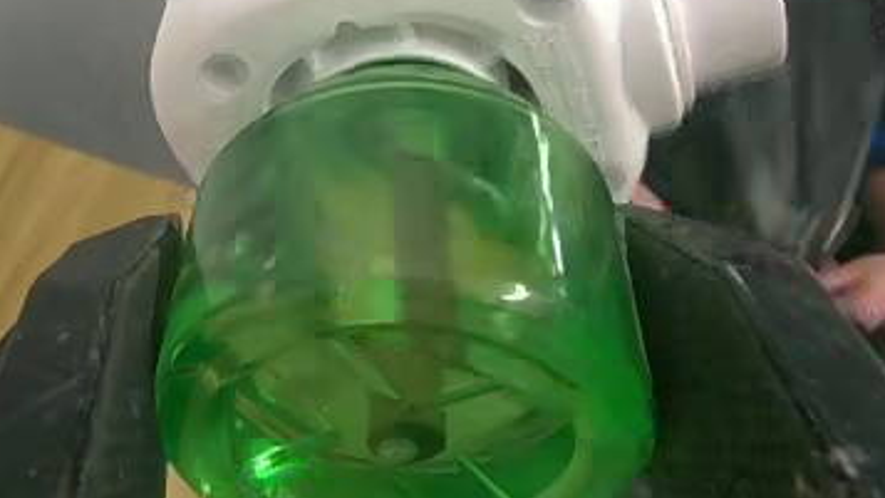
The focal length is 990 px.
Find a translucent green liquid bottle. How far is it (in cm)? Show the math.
Pixel: (400, 377)
Edges: (159, 365), (626, 273)
Apparent size = √((626 − 159)² + (365 − 273)²) = 476 px
True size ≈ 4.0 cm
Depth = focal length × true size ÷ apparent size = 990 × 4.0 ÷ 476 = 8.3 cm
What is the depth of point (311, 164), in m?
0.086
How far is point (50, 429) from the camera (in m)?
0.065
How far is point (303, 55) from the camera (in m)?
0.101
